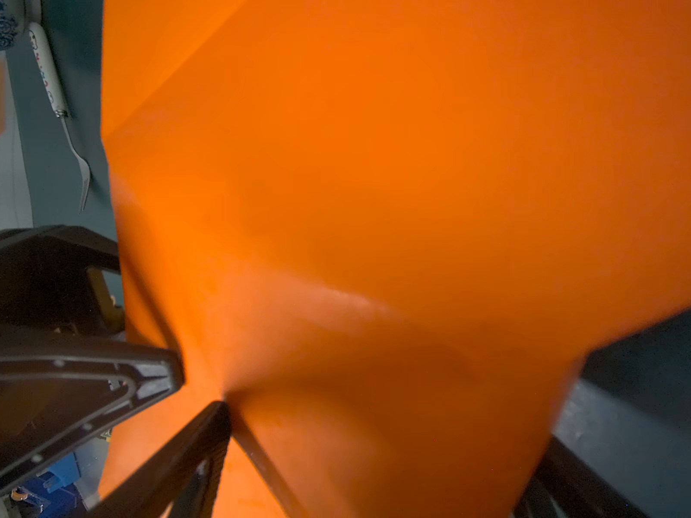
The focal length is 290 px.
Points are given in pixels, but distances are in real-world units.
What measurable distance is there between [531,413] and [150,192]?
133 millimetres

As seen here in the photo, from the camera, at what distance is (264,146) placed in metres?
0.072

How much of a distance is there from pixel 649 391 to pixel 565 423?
0.030m

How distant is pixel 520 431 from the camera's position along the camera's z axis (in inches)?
3.40

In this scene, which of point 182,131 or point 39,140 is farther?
point 39,140

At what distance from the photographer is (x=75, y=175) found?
350mm

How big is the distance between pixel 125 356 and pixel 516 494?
0.434 ft

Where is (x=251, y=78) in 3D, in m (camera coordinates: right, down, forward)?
(-0.023, -0.042, 0.072)

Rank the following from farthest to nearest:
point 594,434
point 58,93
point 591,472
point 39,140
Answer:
point 39,140 → point 58,93 → point 594,434 → point 591,472

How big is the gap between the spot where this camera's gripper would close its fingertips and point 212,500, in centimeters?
4.4

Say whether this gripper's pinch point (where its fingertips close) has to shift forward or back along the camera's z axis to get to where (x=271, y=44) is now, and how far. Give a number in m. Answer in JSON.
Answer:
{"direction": "back", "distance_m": 0.027}

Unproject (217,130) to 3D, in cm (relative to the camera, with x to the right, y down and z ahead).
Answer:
(-3.4, -3.2, 7.8)

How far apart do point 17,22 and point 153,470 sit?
430mm

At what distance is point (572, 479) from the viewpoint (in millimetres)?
62

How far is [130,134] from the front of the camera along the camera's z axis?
0.311 feet

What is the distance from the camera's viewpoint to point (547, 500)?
68 mm

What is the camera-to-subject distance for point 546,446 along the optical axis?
0.073 m

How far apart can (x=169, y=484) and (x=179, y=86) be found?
0.306ft

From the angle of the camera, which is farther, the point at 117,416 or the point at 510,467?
the point at 117,416

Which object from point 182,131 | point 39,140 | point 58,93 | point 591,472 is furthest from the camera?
point 39,140

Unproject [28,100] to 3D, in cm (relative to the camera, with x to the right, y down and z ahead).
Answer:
(-40.2, -18.9, 38.5)

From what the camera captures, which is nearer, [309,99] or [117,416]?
[309,99]

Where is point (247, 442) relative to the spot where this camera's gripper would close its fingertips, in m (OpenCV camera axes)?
(-0.037, 0.010, 0.004)

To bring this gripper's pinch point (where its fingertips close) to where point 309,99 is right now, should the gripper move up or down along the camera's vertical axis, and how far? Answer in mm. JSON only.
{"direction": "up", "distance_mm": 81}

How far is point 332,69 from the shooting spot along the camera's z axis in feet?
0.195

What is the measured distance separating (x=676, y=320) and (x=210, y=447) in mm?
143

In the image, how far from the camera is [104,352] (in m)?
0.108
